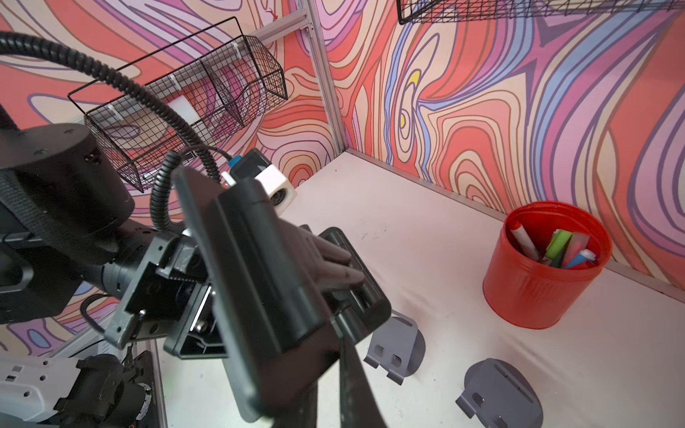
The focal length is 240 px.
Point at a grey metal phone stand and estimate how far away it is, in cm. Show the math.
Position in the image: (396, 337)
Edges: (383, 368), (415, 321)
Apparent size = √((415 - 383)² + (368 - 321)²) = 57 px
Physical size ≈ 8.2 cm
Distance = focal length × physical size / apparent size = 240 × 8.2 / 57 = 34.5 cm
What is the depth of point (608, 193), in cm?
37.6
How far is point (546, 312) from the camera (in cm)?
33.1
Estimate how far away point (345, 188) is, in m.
0.715
